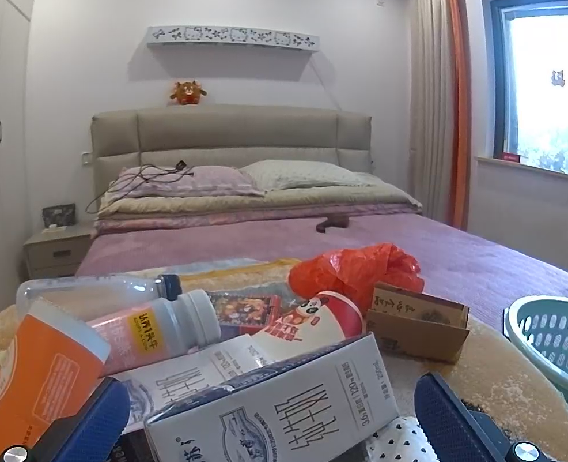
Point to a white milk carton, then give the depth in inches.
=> [274, 418], 5.8 in
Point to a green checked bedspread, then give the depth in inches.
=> I can't spot any green checked bedspread.
